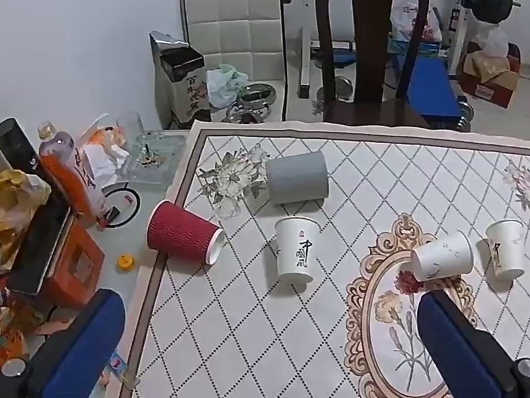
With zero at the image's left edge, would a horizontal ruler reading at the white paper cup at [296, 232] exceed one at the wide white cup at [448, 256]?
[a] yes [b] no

b

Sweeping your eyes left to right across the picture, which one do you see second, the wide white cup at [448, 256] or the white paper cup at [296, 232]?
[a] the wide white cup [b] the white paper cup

a

